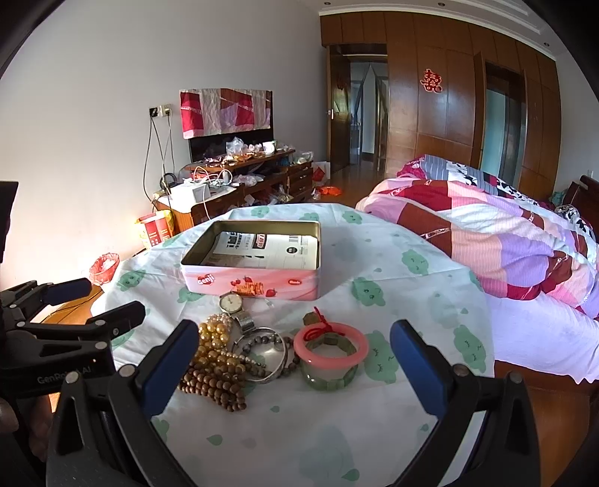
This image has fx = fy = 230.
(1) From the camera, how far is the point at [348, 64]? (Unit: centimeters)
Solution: 274.0 cm
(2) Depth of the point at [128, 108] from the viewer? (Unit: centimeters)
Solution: 93.5 cm
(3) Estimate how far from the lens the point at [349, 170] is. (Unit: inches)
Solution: 142.7 in
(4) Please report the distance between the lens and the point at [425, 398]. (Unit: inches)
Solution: 2.5 in
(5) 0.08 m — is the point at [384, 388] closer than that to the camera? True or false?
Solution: False
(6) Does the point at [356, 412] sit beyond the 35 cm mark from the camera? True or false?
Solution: False
